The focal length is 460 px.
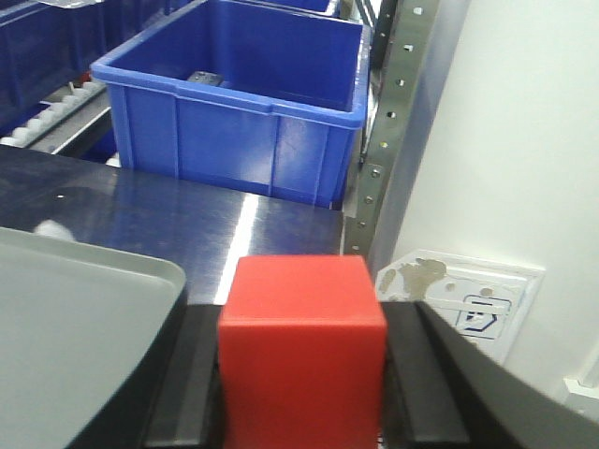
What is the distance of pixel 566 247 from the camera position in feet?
2.80

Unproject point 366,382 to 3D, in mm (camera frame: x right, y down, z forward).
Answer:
(13, 34, 92)

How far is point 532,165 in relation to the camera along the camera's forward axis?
2.582ft

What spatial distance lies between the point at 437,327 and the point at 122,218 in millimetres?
500

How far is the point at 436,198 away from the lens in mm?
836

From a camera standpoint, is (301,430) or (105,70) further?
(105,70)

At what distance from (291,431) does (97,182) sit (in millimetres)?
569

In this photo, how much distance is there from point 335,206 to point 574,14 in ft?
1.48

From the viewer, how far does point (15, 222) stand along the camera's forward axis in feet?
1.63

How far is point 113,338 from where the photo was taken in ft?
1.22

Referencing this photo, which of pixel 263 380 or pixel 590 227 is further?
pixel 590 227

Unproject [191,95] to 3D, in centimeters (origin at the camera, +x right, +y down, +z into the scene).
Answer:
(-13.1, -13.8, 56.9)

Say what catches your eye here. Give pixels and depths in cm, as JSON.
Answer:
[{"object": "red block", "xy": [301, 359], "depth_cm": 8.9}]

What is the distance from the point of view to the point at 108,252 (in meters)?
0.44

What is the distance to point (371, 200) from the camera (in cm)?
74.8

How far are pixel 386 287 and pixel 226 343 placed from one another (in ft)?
2.79

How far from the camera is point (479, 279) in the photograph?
0.89 meters

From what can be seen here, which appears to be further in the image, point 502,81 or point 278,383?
point 502,81
